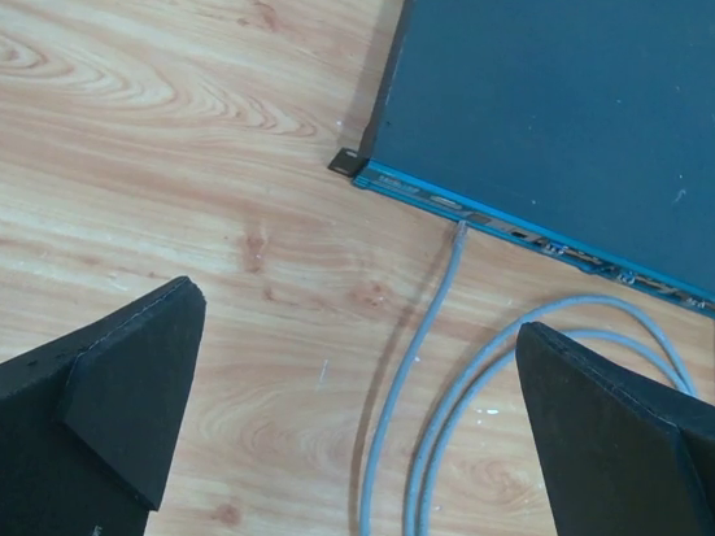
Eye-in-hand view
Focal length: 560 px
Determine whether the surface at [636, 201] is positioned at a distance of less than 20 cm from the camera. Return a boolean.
False
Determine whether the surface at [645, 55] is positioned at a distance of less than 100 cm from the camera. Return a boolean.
True
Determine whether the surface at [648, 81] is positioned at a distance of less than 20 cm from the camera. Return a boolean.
False
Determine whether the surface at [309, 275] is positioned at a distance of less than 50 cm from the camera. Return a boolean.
True
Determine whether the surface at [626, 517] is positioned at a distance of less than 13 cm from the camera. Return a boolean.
True
